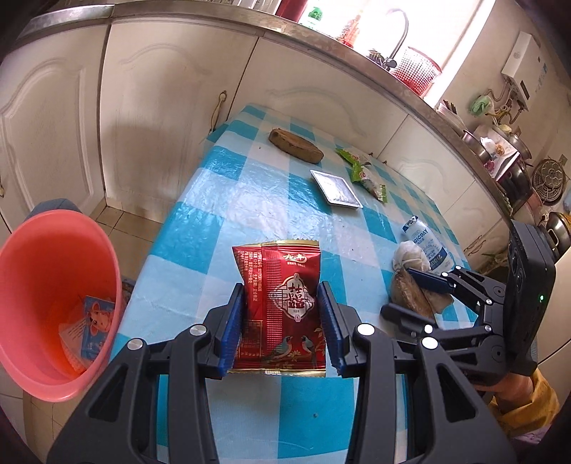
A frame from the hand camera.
**what's the real distance the red snack packet located at x=282, y=300 to the table located at x=221, y=200
(in cm)**
11.7 centimeters.

**What's the distance from my viewpoint to the red snack packet located at x=282, y=300? (in cm)**
10.8 centimeters.

**camera to the table located at x=221, y=200 distance pls
(in cm)**
18.9 centimeters.

**Between point x=99, y=294 and point x=116, y=150, which is at greater depth?**
Point x=116, y=150.

**What is the depth value of point x=262, y=276? (in cm)**
11.2 centimeters.

**Estimate, in the real 3D scene, the distance from point x=262, y=276 to point x=419, y=174. (in cm)**
65.6 centimeters.

